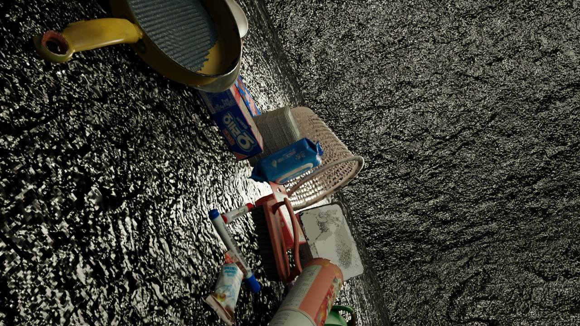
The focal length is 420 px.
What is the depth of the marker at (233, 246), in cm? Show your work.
Edge pixels: (213, 209), (259, 291)
Actual size across the line of sight ≈ 13.4 cm
Apparent size = √((259 - 213)² + (291 - 209)²) = 94 px
Distance from the camera = focal length · actual size / apparent size = 420 · 13.4 / 94 = 59.9 cm
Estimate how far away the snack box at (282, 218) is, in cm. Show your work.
Edge pixels: (269, 183), (293, 242)
Actual size across the line of sight ≈ 12.5 cm
Apparent size = √((293 - 269)² + (242 - 183)²) = 64 px
Distance from the camera = focal length · actual size / apparent size = 420 · 12.5 / 64 = 82.0 cm
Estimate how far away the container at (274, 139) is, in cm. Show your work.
Edge pixels: (248, 159), (301, 137)
Actual size across the line of sight ≈ 12.2 cm
Apparent size = √((301 - 248)² + (159 - 137)²) = 57 px
Distance from the camera = focal length · actual size / apparent size = 420 · 12.2 / 57 = 89.9 cm
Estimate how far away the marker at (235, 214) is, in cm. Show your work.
Edge pixels: (223, 219), (253, 206)
Actual size across the line of sight ≈ 5.3 cm
Apparent size = √((253 - 223)² + (219 - 206)²) = 33 px
Distance from the camera = focal length · actual size / apparent size = 420 · 5.3 / 33 = 67.5 cm
